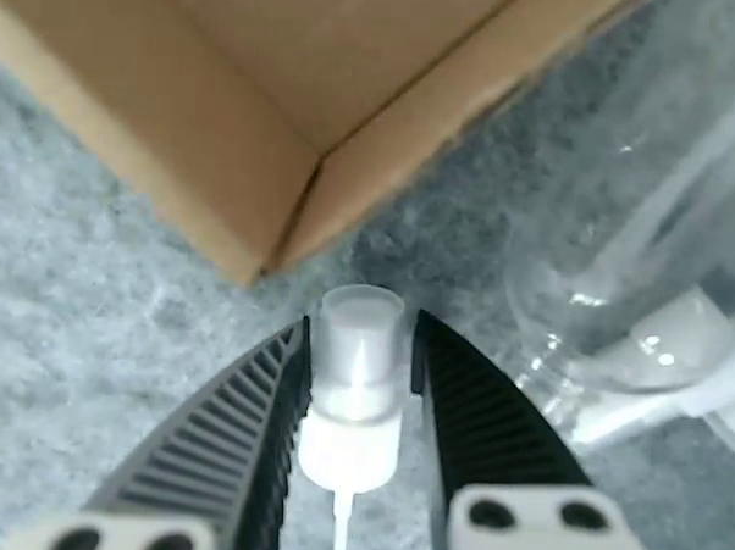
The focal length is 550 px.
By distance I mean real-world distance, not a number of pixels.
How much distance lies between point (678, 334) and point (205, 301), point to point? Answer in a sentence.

I'd say 0.107 metres.

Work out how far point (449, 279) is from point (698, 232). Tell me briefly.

Close to 0.054 metres.

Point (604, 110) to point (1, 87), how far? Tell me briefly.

Just about 0.119 metres.

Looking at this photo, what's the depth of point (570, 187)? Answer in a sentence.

The camera is 0.117 metres from point (570, 187).

